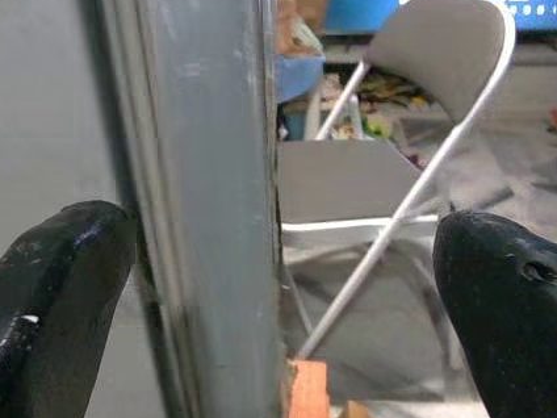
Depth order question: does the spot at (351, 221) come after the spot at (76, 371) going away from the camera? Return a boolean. true
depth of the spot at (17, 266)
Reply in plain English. Roughly 6.9 centimetres from the viewpoint.
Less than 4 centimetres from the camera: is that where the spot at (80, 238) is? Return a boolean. false
